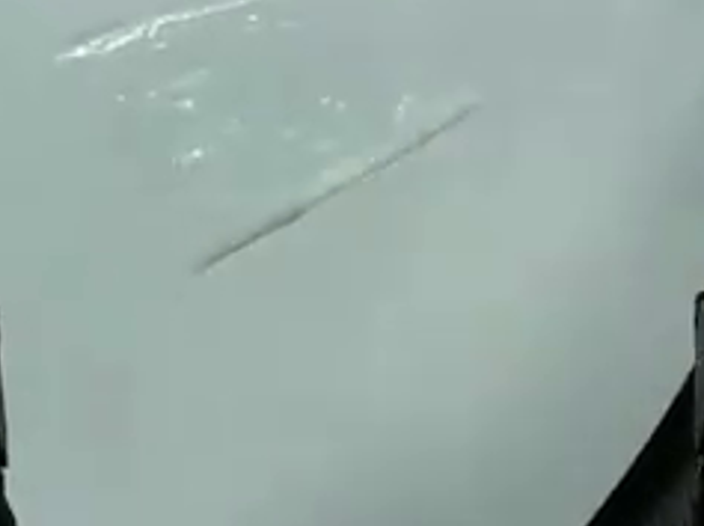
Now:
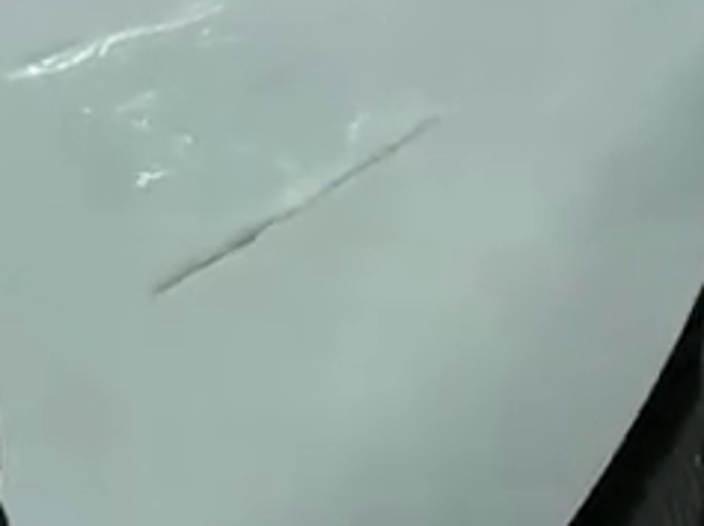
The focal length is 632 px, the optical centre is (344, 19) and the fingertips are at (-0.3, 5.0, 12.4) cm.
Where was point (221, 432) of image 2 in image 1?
[249, 414]
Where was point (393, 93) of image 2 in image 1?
[438, 79]
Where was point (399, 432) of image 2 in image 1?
[429, 417]
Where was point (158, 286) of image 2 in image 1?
[195, 268]
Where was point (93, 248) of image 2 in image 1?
[131, 229]
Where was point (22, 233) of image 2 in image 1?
[58, 215]
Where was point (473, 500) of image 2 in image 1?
[500, 487]
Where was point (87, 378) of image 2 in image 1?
[116, 361]
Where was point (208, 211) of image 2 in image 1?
[248, 193]
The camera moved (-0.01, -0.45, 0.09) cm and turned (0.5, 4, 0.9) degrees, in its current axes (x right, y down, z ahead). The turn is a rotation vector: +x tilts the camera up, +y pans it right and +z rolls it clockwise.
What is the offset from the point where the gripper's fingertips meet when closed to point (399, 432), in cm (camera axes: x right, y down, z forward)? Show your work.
Same point in image 1: (429, 417)
Lens distortion: too large to triangulate
Estimated depth ≈ 17.2 cm
Right of the camera ≈ 1.8 cm
Down from the camera ≈ 13.3 cm
From the fingertips = (right, down, depth) - fingertips = (1.8, 13.3, 17.2) - (-0.3, 5.0, 12.4) = (2.1, 8.3, 4.8) cm
Would the fingertips close on that exact spot? no
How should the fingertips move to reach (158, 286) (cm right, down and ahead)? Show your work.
Same point in image 1: (195, 268)
Lens distortion: too large to triangulate
Estimated depth ≈ 23.5 cm
Right of the camera ≈ -7.6 cm
Down from the camera ≈ 11.0 cm
From the fingertips = (right, down, depth) - fingertips = (-7.6, 11.0, 23.5) - (-0.3, 5.0, 12.4) = (-7.3, 6.0, 11.1) cm
Would the fingertips close on that exact spot? no
